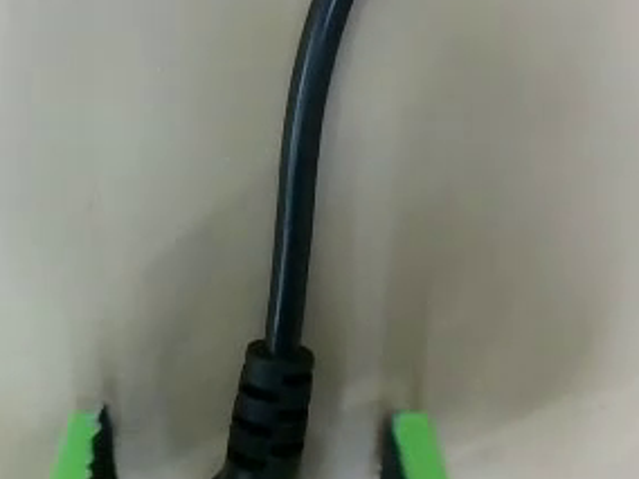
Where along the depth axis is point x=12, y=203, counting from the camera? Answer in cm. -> I'd say 13.9 cm.
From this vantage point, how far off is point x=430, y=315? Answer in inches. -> I'd say 6.1 in.
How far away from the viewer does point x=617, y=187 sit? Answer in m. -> That's 0.149 m.
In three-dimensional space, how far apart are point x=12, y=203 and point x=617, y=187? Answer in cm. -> About 11.2 cm, straight-line.
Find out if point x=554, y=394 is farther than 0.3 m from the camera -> no
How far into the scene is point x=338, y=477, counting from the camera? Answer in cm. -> Approximately 16.7 cm.
